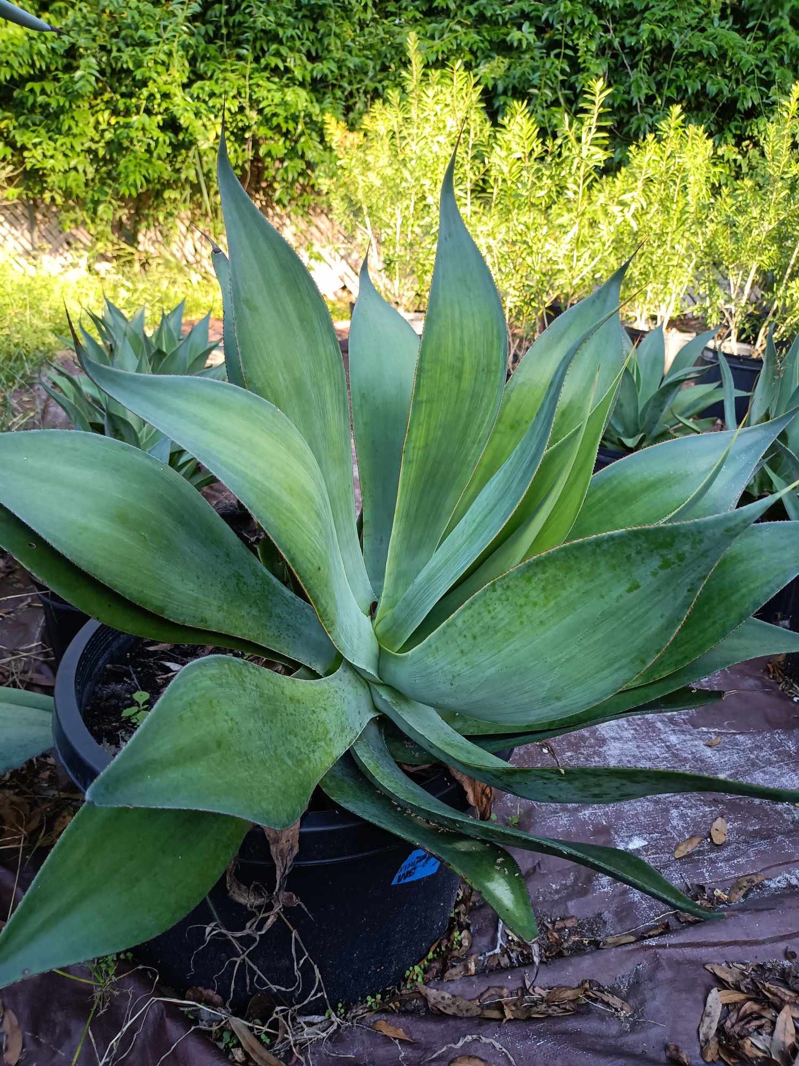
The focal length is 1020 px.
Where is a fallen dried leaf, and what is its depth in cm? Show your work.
Location: (282, 853)
Edge pixels: (279, 898), (297, 819)
Apparent span = sqrt((297 - 279)^2 + (898 - 819)^2) = 81 px
Physical span: about 6.3 cm
Distance = focal length * physical span / apparent span = 1020 * 6.3 / 81 = 79.3 cm
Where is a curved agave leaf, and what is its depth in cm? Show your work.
Location: (292, 355)
Edge pixels: (222, 141), (372, 598)
Apparent span = sqrt((372 - 222)^2 + (598 - 141)^2) = 481 px
Physical span: about 41.1 cm
Distance = focal length * physical span / apparent span = 1020 * 41.1 / 481 = 87.2 cm
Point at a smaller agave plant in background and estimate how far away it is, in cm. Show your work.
Location: (133, 359)
Edge pixels: (118, 308), (142, 449)
Apparent span = sqrt((142 - 118)^2 + (449 - 308)^2) = 143 px
Physical span: about 21.4 cm
Distance = focal length * physical span / apparent span = 1020 * 21.4 / 143 = 152.6 cm
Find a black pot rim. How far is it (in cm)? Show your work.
Location: (98, 757)
Edge pixels: (57, 702), (382, 831)
Apparent span = sqrt((382 - 57)^2 + (831 - 702)^2) = 350 px
Physical span: about 29.1 cm
Distance = focal length * physical span / apparent span = 1020 * 29.1 / 350 = 84.8 cm
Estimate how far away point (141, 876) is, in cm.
70.7
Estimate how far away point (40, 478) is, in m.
0.70
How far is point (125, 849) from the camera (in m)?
0.70
